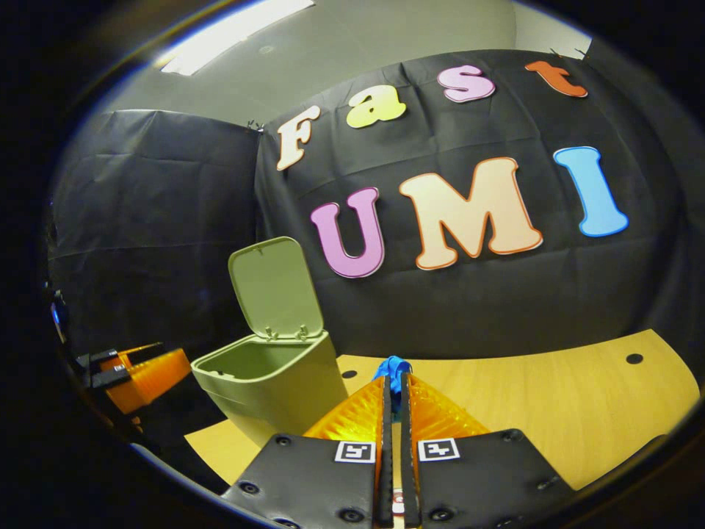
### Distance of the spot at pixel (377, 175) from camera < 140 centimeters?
yes

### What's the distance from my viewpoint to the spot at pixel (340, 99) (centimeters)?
79.7

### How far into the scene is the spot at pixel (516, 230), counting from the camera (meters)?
0.501

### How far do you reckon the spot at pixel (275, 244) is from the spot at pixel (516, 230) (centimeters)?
57.8

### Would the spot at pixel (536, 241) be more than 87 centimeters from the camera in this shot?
no

